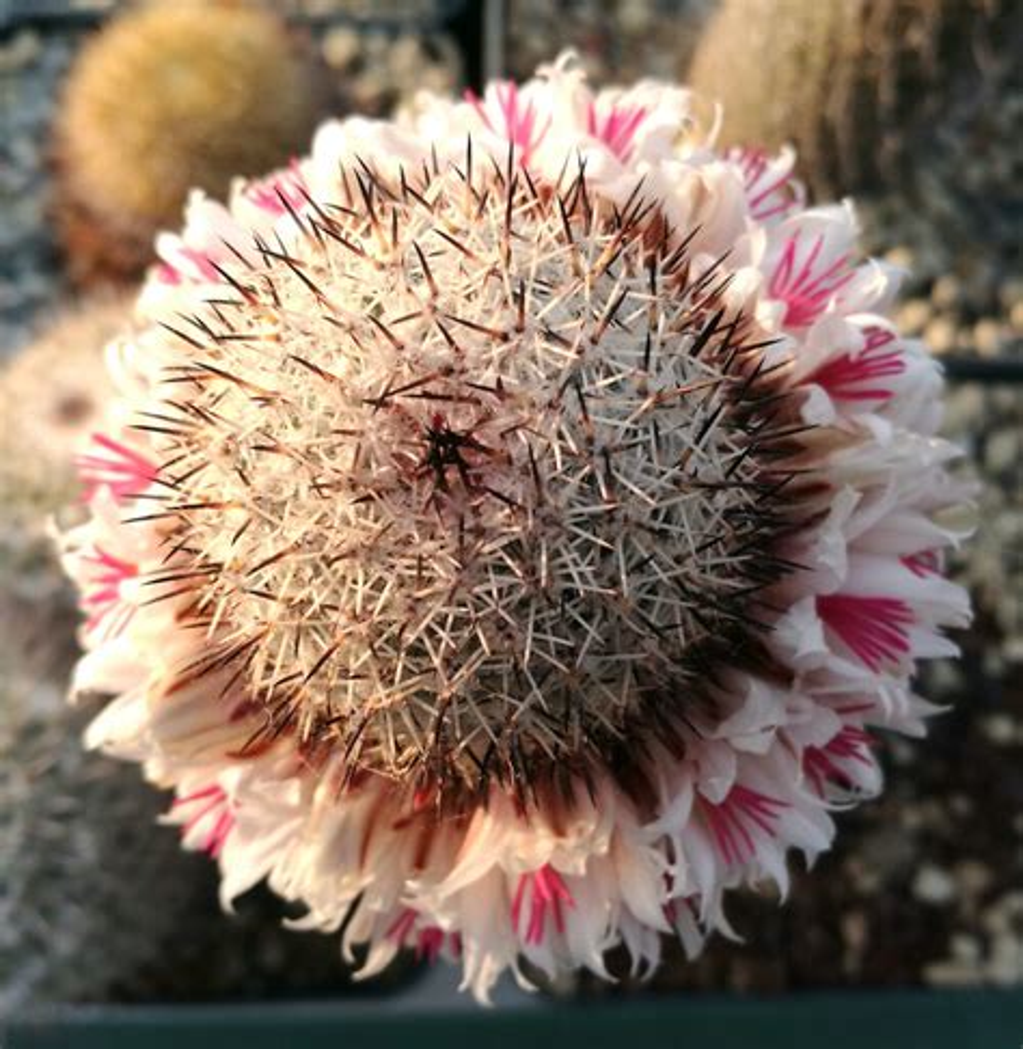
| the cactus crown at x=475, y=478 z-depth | 141 mm |
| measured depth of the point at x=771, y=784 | 158 mm |
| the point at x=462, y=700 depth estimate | 147 mm |
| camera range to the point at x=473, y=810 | 159 mm |
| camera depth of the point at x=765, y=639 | 153 mm |
